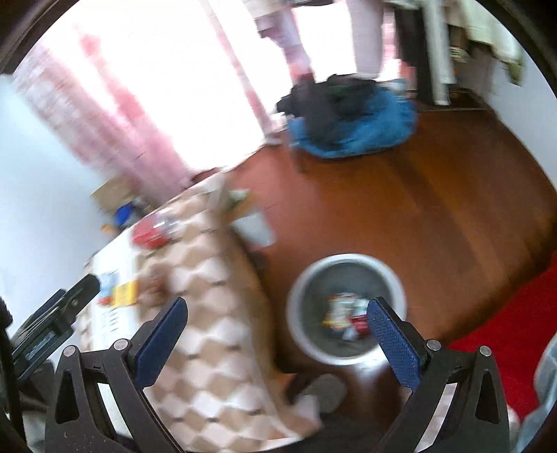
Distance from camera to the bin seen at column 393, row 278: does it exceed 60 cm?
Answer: No
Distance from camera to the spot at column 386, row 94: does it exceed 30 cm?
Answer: Yes
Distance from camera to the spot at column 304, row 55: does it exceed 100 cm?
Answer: No
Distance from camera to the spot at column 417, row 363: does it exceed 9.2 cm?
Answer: No
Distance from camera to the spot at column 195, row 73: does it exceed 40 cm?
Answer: Yes
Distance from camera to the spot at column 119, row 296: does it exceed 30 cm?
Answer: Yes
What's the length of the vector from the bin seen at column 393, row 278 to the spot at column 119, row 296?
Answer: Around 62.5 cm.
